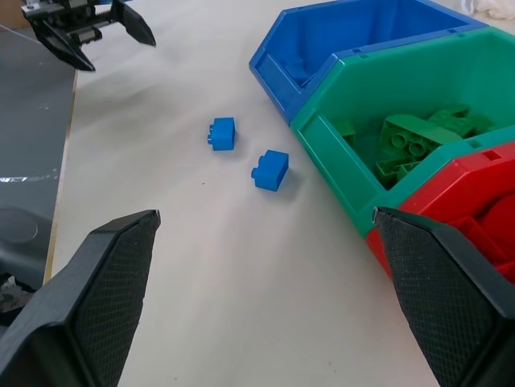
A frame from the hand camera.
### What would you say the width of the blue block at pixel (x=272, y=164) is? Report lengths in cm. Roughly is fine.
2

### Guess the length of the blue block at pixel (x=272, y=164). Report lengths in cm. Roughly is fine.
3

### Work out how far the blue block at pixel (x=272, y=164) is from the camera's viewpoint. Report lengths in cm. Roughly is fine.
25

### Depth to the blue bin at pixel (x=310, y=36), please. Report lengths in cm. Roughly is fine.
33

